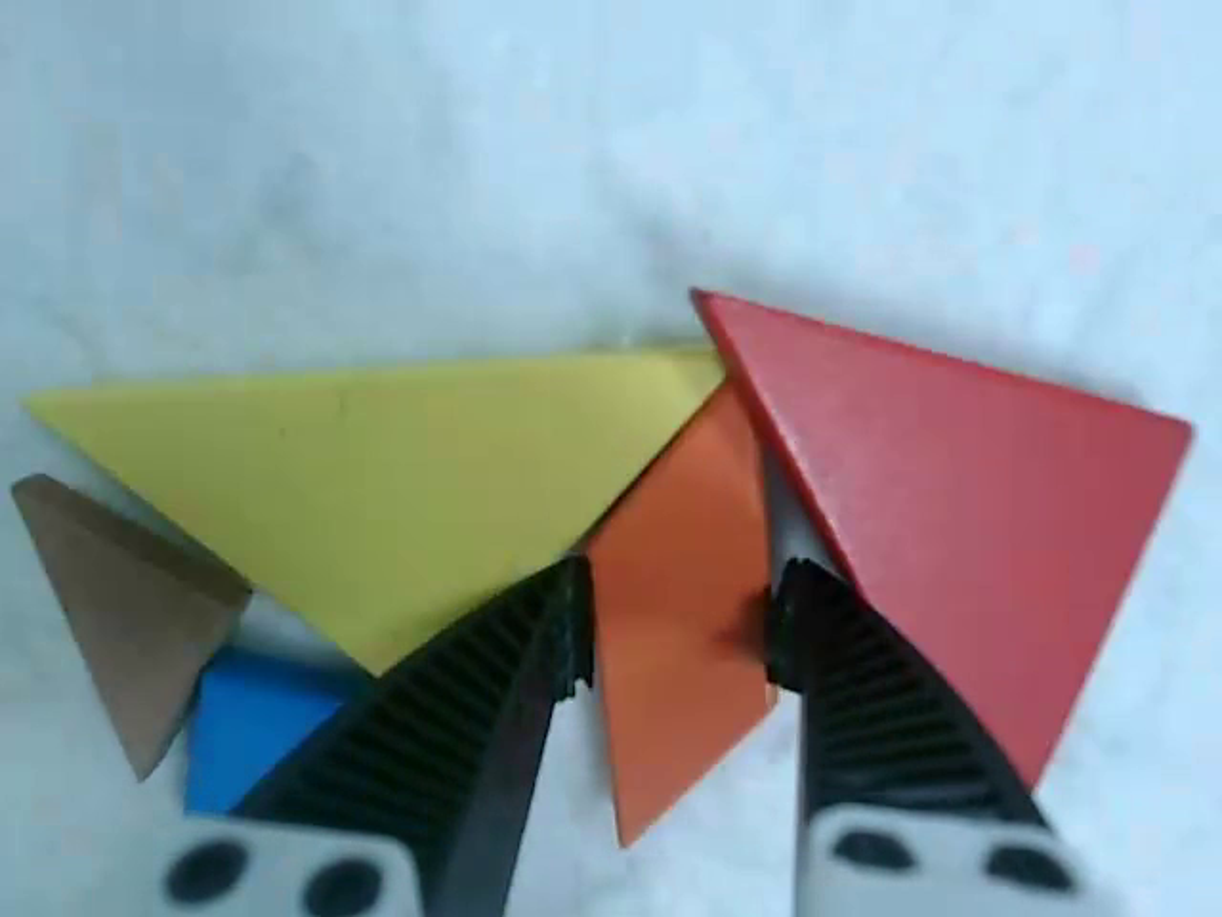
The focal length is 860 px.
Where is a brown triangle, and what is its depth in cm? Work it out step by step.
Position in the image: (125, 602)
Opposite edges: (73, 633), (226, 566)
Apparent size = √((226 - 73)² + (633 - 566)²) = 167 px
Physical size ≈ 2.3 cm
Distance = focal length × physical size / apparent size = 860 × 2.3 / 167 = 11.8 cm
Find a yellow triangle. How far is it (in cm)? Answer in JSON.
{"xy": [384, 480], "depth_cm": 12.1}
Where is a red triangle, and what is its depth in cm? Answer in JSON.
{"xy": [955, 497], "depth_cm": 11.6}
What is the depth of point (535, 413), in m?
0.118
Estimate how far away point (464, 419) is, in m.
0.119
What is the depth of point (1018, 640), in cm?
12.1
